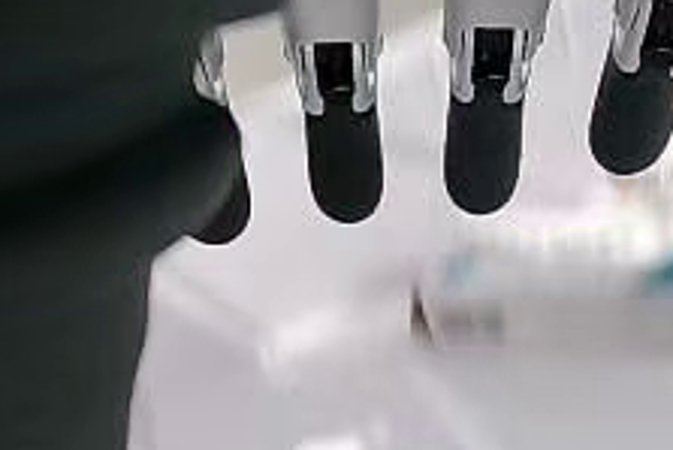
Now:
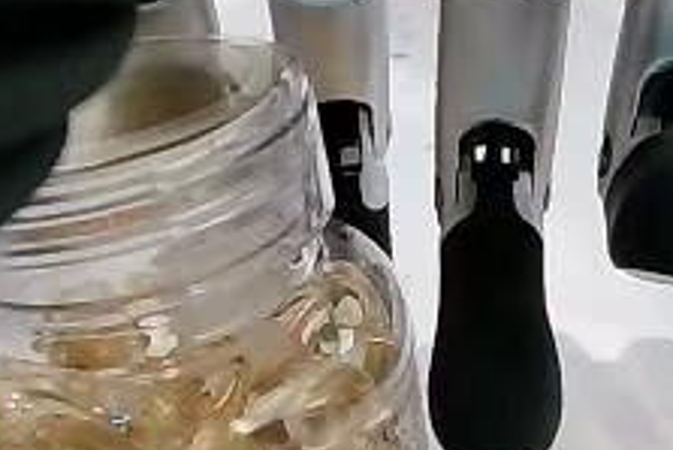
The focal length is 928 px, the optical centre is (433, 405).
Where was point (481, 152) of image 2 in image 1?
moved
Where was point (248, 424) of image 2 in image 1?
out of view
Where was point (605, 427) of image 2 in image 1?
out of view
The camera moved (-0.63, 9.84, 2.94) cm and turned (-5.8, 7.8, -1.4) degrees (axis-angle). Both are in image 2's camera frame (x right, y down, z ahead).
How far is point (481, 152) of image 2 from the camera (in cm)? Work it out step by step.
Same point in image 1: it moved, so can't triangulate
Estimated depth ≈ 13.4 cm
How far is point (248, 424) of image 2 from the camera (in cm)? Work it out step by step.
Same point in image 1: out of view, so can't triangulate
Estimated depth ≈ 9.4 cm
